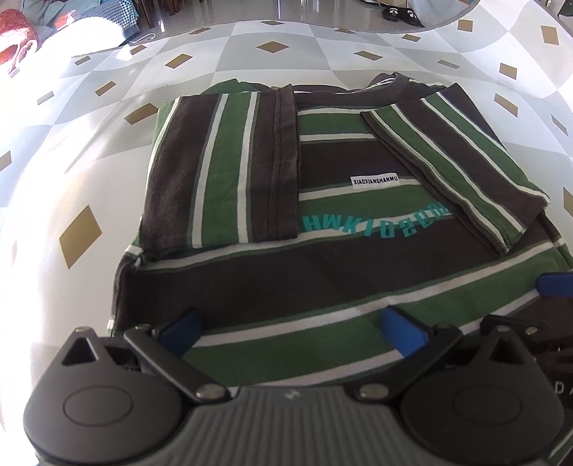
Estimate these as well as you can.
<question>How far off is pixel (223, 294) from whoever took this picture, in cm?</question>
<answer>15.5 centimetres</answer>
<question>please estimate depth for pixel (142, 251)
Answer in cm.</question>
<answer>16.5 centimetres</answer>
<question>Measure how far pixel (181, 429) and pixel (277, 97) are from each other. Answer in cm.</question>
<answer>26.4 centimetres</answer>
